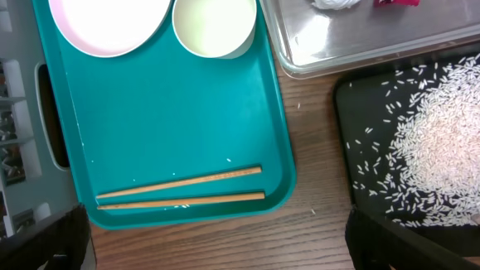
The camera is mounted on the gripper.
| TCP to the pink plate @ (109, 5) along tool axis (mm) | 313 |
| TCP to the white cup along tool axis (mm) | 189 |
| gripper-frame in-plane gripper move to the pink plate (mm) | left 145, up 62 |
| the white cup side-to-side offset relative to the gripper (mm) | left 2 |
